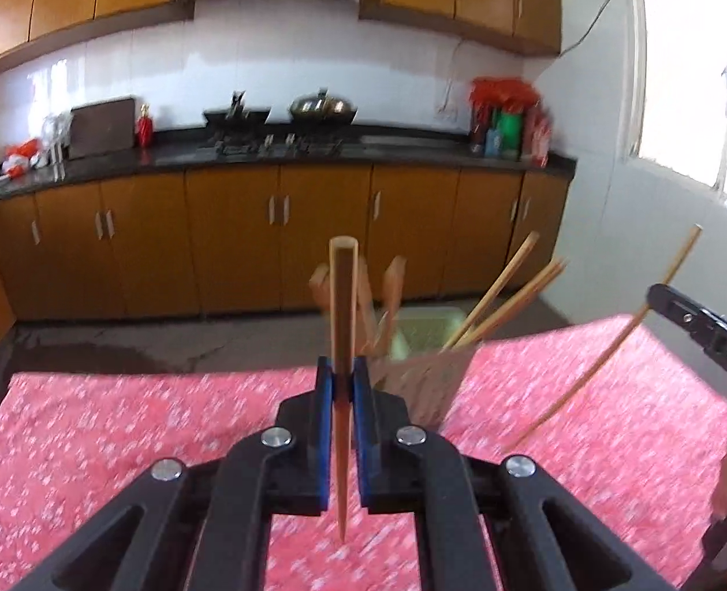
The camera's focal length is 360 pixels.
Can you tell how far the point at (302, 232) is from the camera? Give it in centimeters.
148cm.
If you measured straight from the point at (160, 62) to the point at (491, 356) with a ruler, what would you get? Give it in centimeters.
202cm.
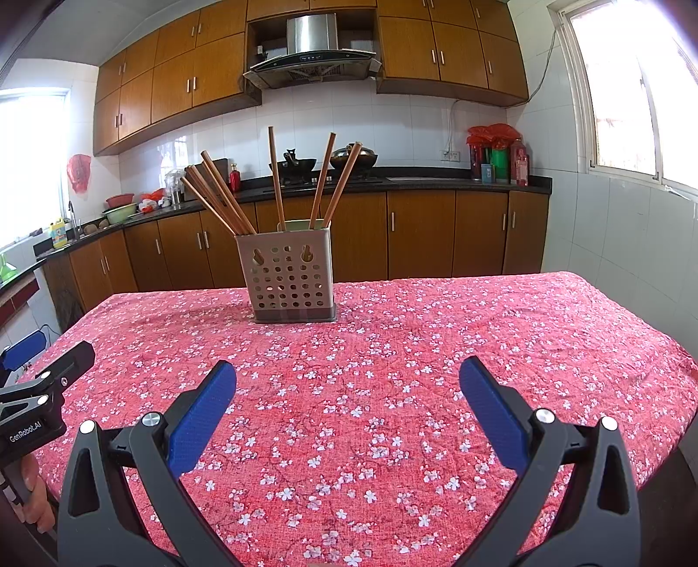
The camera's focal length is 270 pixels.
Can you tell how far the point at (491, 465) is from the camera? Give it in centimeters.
17cm.
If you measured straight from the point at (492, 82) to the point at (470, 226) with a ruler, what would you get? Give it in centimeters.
114cm.
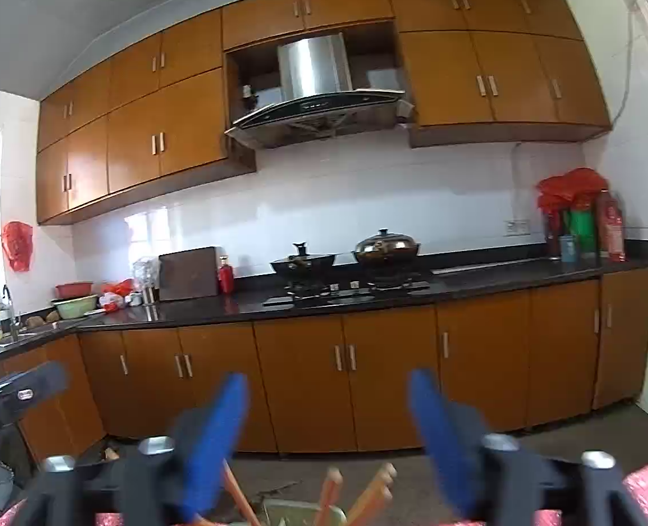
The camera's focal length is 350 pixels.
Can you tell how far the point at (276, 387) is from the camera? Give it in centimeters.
149cm.
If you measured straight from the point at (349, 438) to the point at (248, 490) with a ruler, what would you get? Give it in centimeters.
53cm.
